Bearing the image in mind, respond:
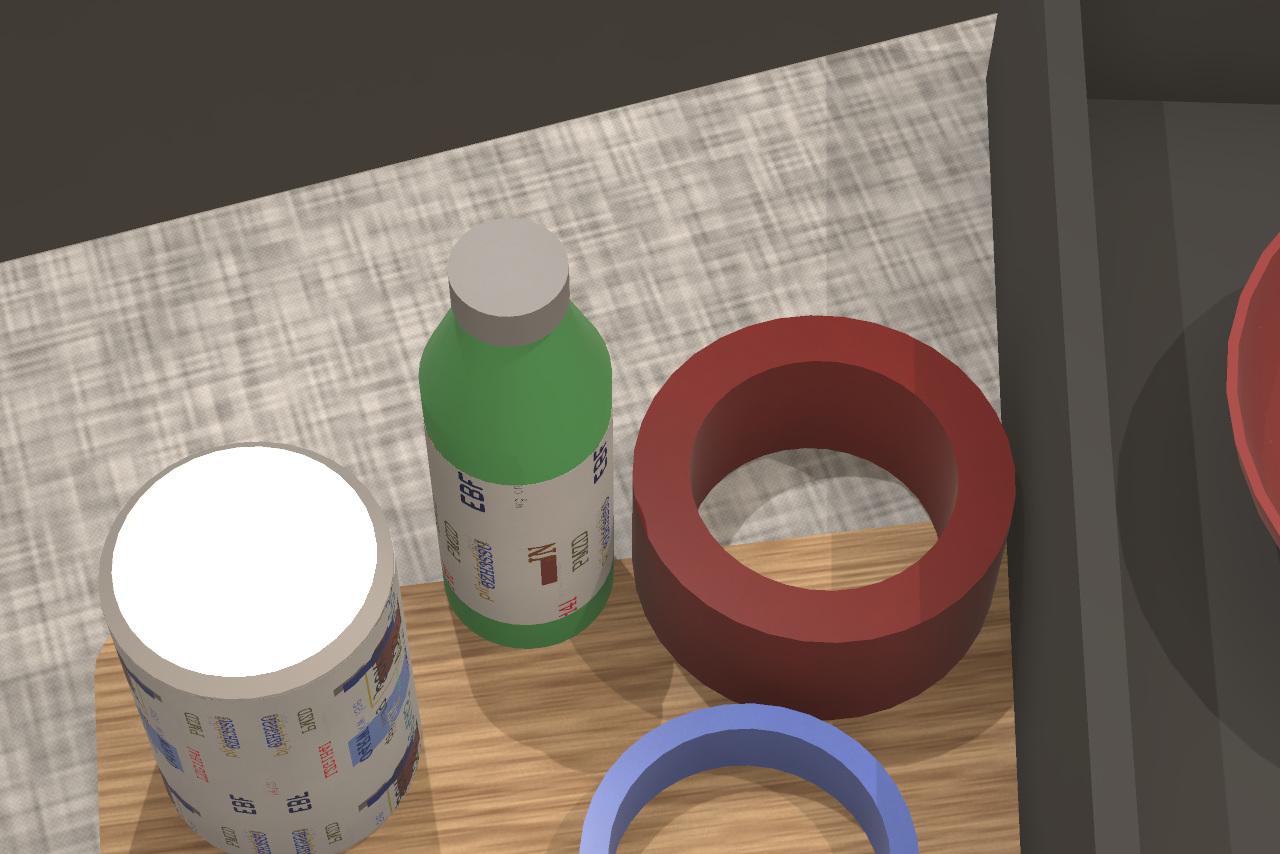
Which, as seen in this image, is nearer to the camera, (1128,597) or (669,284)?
(1128,597)

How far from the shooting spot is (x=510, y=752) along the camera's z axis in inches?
29.31

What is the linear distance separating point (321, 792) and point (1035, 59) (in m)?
0.29

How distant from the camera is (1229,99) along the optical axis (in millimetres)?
867

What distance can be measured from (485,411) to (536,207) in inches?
7.84

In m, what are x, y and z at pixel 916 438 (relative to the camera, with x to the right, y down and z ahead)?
(0.081, 0.003, 0.768)

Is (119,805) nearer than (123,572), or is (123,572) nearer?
(123,572)

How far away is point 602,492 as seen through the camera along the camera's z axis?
2.341 ft

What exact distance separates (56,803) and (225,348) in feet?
0.52

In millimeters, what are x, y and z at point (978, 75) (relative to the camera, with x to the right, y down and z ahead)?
(114, -119, 882)

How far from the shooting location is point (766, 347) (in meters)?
0.76

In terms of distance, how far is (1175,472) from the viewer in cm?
79.2

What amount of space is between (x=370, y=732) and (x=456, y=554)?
0.07m

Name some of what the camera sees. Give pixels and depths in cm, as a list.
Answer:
- can [265,647]: 63.9 cm

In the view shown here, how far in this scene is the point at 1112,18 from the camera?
2.741 feet

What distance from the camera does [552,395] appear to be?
664 mm

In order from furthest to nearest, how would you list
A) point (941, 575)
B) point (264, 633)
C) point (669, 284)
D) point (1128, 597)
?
point (669, 284) > point (1128, 597) > point (941, 575) > point (264, 633)

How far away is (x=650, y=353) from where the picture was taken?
2.693 ft
